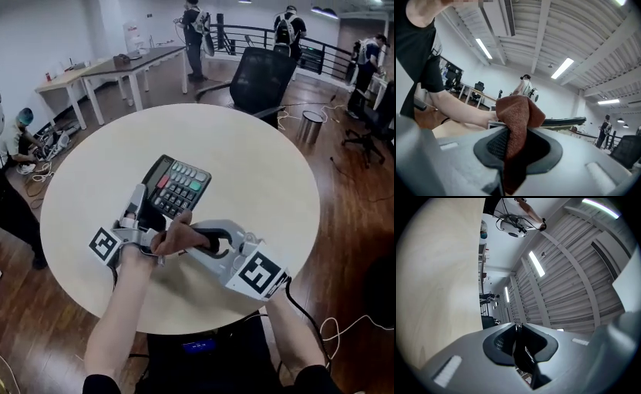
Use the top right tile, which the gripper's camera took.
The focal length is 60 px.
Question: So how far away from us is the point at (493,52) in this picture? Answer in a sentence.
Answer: The camera is 3.06 meters from the point at (493,52).

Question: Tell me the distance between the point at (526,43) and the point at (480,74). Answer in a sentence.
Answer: My estimate is 3.37 meters.

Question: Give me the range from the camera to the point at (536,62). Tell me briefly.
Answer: About 2.52 meters from the camera.

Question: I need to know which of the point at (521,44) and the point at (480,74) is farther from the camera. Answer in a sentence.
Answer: I'd go with the point at (480,74).

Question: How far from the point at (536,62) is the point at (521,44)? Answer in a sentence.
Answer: I get 1.00 meters.

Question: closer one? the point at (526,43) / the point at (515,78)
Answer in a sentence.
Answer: Pretty sure it's the point at (526,43).

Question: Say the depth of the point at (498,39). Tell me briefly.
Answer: 2.08 meters from the camera.

